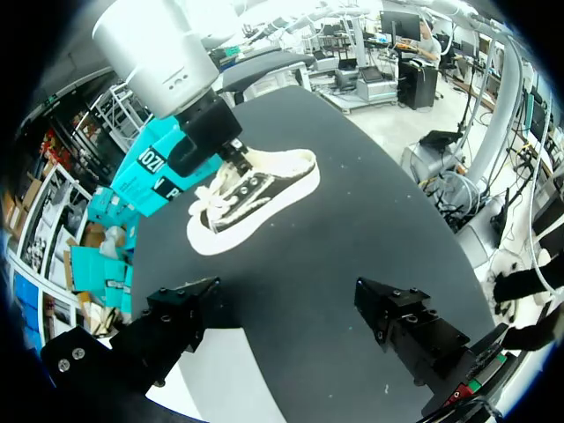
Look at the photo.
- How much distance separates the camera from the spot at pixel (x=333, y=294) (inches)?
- 9.1 inches
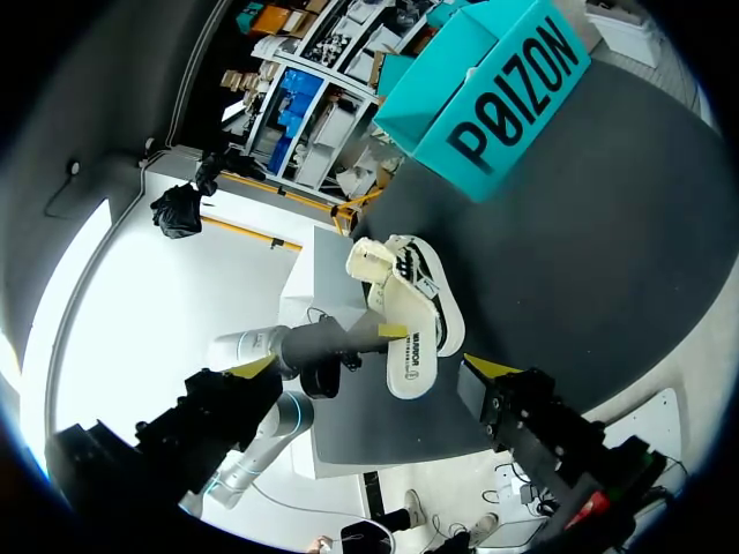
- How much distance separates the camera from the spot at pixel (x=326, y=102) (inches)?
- 73.0 inches
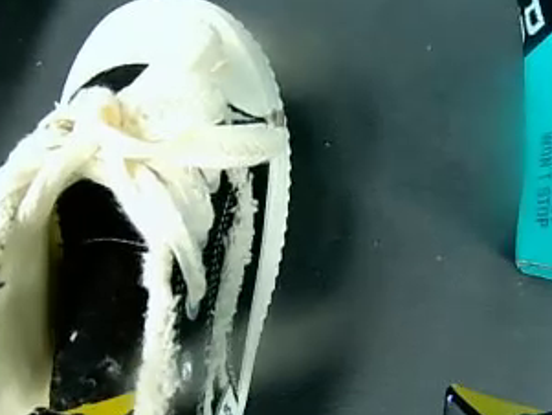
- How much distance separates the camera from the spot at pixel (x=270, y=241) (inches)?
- 5.8 inches
